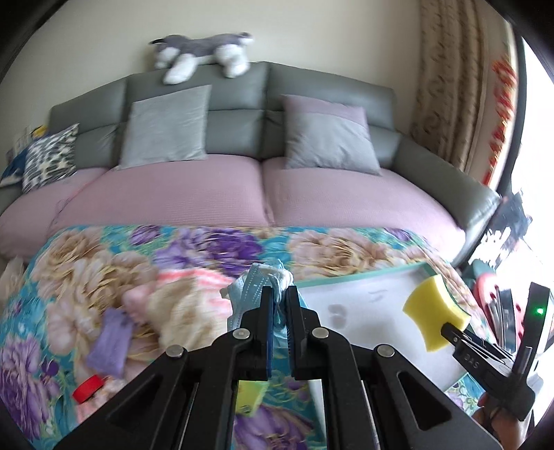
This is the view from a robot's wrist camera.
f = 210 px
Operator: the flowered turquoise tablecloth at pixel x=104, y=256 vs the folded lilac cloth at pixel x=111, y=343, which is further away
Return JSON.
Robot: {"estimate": "flowered turquoise tablecloth"}
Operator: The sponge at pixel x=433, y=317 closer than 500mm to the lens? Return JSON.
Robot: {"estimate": true}
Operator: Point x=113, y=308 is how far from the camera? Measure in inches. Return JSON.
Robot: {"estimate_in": 9.7}
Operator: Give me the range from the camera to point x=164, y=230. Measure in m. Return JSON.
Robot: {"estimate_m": 0.415}
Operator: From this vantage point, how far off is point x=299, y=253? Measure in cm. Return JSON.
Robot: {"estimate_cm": 39.6}
